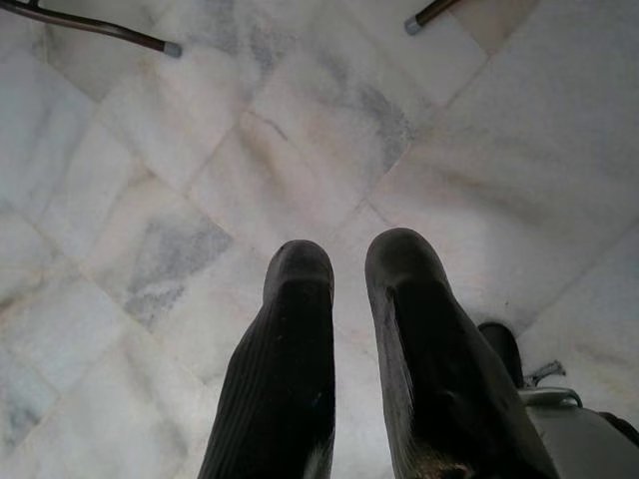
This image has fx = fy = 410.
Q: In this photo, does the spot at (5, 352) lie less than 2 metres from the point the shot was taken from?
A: yes
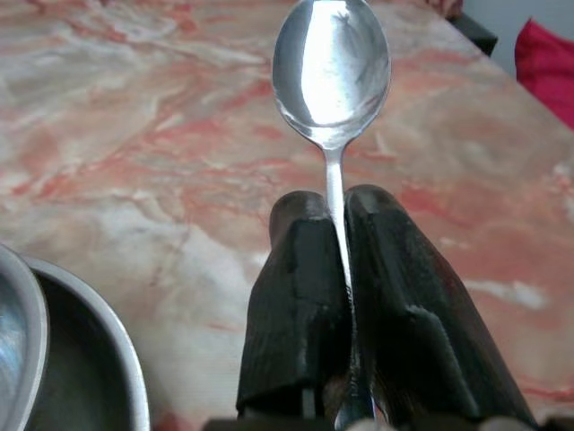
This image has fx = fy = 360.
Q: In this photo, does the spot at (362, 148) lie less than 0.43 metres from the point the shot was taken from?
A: yes
